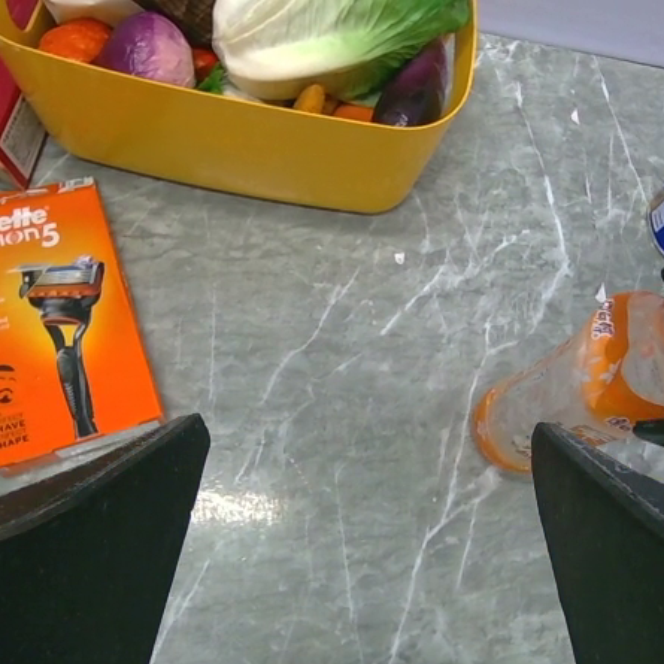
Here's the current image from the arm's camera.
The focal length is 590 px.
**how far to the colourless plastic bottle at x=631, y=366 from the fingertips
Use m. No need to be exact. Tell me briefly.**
Roughly 0.16 m.

